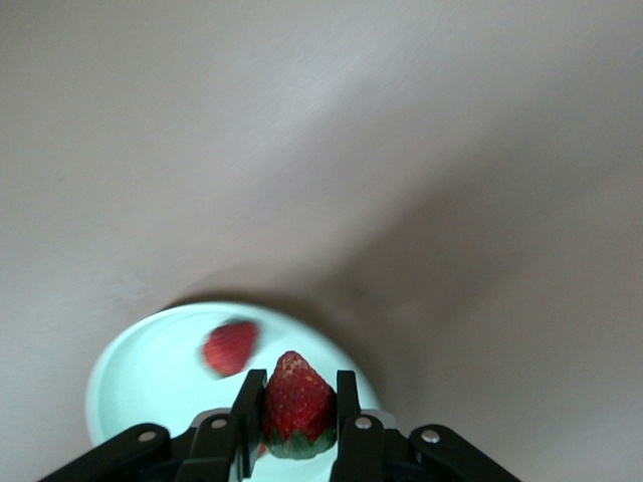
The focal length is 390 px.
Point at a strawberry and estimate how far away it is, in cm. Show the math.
Pixel: (298, 412)
Endpoints: (298, 353), (298, 459)
Span in pixels = 459 - 353 = 106 px
Physical span ≈ 3.9 cm
Depth = focal length × physical span / span in pixels = 390 × 3.9 / 106 = 14.3 cm
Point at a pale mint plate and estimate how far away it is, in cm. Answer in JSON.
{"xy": [142, 377], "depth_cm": 26.8}
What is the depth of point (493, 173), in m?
0.218
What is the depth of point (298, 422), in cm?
13.5
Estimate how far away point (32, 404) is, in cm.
30.0
